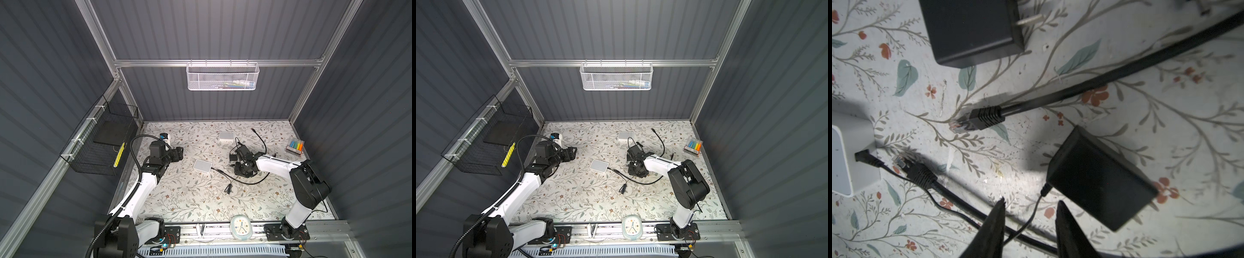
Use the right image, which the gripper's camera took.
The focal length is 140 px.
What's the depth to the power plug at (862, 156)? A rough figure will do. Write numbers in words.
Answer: One hundred thirty-two millimetres
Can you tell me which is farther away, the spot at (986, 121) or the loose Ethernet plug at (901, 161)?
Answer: The loose Ethernet plug at (901, 161)
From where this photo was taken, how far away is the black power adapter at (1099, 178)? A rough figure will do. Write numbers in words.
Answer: Eighty millimetres
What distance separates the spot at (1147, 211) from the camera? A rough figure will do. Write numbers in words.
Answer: One hundred two millimetres
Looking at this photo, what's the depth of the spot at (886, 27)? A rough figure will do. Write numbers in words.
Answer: One hundred fourteen millimetres
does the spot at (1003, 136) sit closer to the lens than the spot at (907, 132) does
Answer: Yes
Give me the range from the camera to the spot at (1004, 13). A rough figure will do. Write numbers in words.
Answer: Sixty-nine millimetres
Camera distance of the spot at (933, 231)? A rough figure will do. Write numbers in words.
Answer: One hundred fifty-seven millimetres
